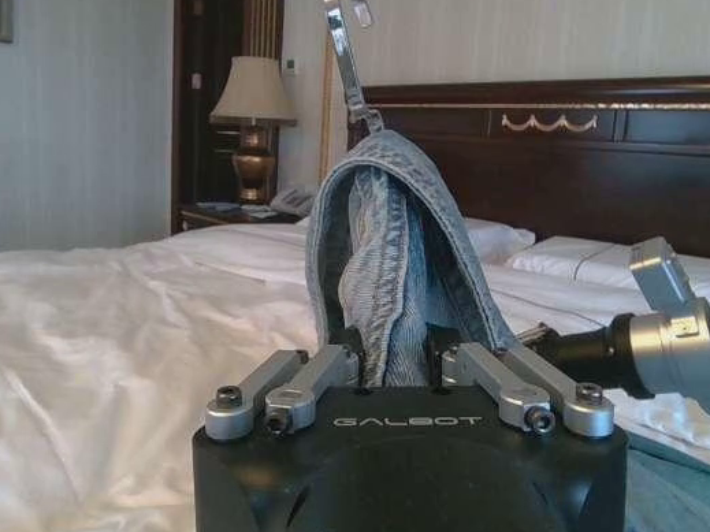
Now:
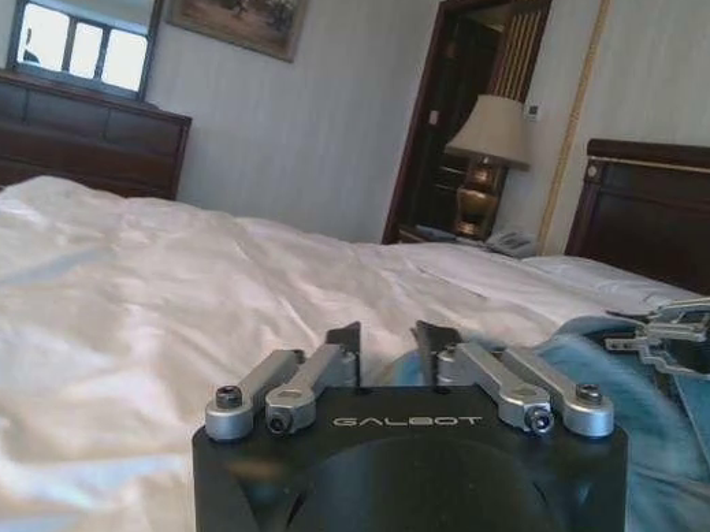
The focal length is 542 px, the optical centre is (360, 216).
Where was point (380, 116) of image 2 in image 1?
[137, 89]
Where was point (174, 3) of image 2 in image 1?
out of view
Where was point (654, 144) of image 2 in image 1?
[400, 86]
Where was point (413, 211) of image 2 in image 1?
[196, 185]
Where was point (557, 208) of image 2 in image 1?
[330, 158]
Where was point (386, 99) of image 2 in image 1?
[139, 68]
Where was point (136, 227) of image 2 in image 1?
out of view
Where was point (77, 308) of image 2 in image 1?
out of view
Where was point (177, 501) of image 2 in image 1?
out of view
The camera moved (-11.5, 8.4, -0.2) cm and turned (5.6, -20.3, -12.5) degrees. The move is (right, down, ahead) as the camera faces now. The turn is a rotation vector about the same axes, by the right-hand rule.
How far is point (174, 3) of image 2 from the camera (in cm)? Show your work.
Match in image 1: out of view, so can't triangulate
Depth by eye ≈ 312.7 cm
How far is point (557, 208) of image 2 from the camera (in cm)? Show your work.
Match in image 1: (330, 158)
Lens distortion: small
Corrected for the turn = (330, 158) rotated by (-5.6, 20.3, 12.5) degrees = (533, 226)
Parallax in x = 533 − 557 = -24 px
Pixels from centre = 533 − 360 = 173 px
Depth = (focal length × move right − pixels from centre × move ahead) / parallax = (542 × (-11.5) − 173 × (-0.2)) / (-24) = (-6233 − (-34.6)) / (-24) = -6198.4 / (-24) = 258.3 cm
